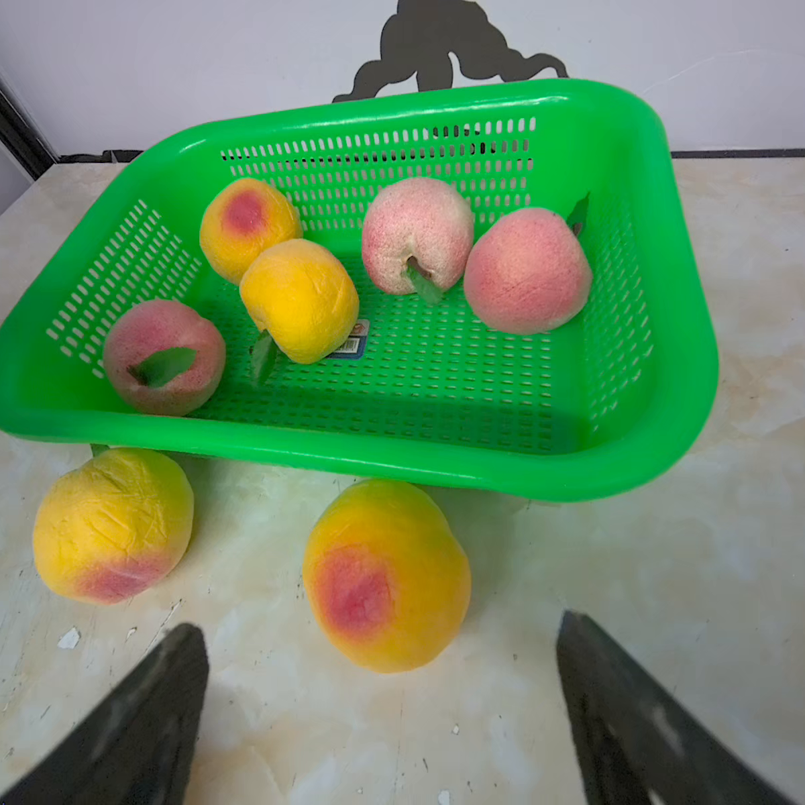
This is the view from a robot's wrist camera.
distance from fingertips to the yellow red-spotted peach seen at 386,579 (m): 0.089
